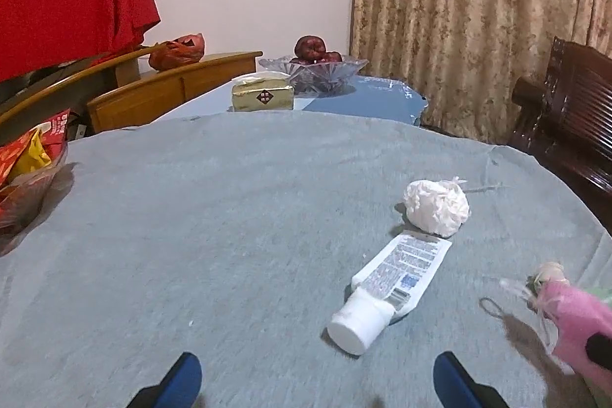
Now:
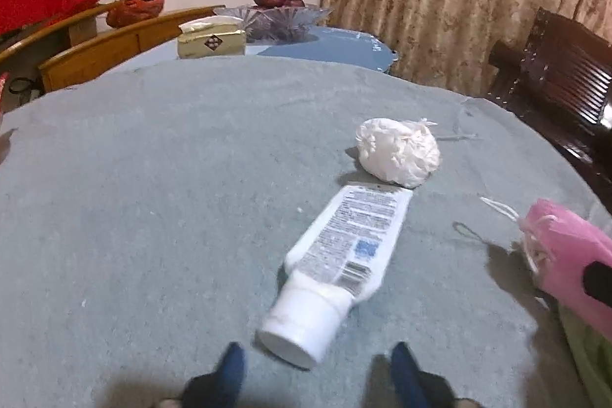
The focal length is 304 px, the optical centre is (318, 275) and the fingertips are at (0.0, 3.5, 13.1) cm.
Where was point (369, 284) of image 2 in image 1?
[407, 304]
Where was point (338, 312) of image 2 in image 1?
[384, 318]
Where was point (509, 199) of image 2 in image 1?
[527, 239]
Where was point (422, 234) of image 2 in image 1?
[458, 272]
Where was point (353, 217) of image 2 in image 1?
[404, 258]
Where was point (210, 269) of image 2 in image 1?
[300, 299]
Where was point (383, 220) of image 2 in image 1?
[425, 262]
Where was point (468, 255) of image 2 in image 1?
[494, 288]
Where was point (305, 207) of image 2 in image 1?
[368, 254]
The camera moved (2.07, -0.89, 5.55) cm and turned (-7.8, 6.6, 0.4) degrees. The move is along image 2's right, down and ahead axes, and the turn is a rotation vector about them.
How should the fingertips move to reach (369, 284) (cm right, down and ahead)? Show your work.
Same point in image 1: (407, 304)
Lens distortion: too large to triangulate
Depth ≈ 13.7 cm
Right of the camera = (x - centre x) * depth / focal length = (369 - 318) * 13.7 / 304 = 2.3 cm
Down from the camera = (y - centre y) * depth / focal length = (284 - 275) * 13.7 / 304 = 0.4 cm
Offset = (right, down, depth) - fingertips = (2.3, 0.4, 13.7) - (0.0, 3.5, 13.1) = (2.3, -3.1, 0.6) cm
Would the fingertips close on that exact spot? no
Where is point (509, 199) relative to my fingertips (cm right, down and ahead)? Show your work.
Same point in image 1: (527, 239)
Lens distortion: too large to triangulate
Depth ≈ 21.3 cm
Right of the camera ≈ 16.1 cm
Down from the camera ≈ -6.4 cm
Offset = (right, down, depth) - fingertips = (16.1, -6.4, 21.3) - (0.0, 3.5, 13.1) = (16.1, -9.9, 8.2) cm
Would the fingertips close on that exact spot? no
